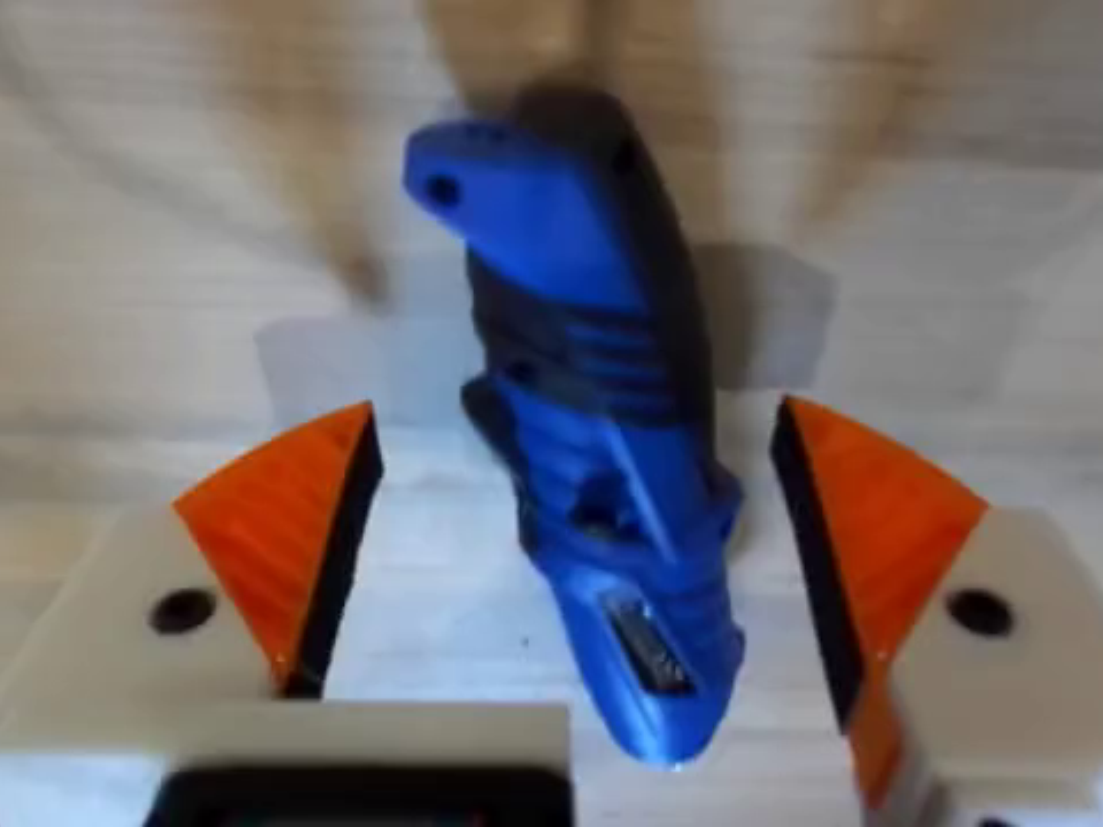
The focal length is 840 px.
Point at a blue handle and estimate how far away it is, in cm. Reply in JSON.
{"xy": [589, 400], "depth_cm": 17.7}
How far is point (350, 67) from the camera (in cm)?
17.6
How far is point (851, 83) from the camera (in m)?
0.185
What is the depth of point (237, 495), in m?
0.150
